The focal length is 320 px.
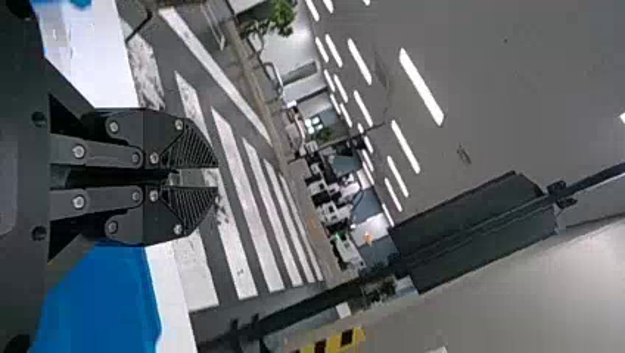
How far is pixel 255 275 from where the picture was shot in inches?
116.16

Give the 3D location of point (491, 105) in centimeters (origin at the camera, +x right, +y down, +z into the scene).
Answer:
(170.3, -68.6, 311.3)

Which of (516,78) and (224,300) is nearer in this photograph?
(224,300)

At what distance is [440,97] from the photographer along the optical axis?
4165 mm

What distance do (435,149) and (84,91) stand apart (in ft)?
16.964

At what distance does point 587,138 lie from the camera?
2176 millimetres

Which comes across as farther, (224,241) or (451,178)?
(451,178)

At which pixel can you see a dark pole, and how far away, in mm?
[285, 314], 1466 mm

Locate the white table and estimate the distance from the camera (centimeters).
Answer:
[83,62], 48.9 centimeters

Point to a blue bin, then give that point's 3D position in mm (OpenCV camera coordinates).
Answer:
(103,302), at (-200, 120, 298)

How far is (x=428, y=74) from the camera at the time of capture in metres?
4.208

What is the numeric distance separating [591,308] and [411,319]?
1.030 m

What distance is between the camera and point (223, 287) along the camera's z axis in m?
2.262

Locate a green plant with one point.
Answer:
(282, 16)

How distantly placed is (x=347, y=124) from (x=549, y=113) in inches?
227.31

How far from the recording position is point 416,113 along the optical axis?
5.265 meters

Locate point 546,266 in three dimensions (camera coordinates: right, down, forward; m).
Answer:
(1.415, 0.571, 1.963)

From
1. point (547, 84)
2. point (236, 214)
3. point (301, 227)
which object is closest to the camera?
point (547, 84)

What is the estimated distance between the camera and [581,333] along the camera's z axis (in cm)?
184.1

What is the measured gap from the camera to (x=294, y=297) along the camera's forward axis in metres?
3.860

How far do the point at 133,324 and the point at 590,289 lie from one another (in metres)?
2.461
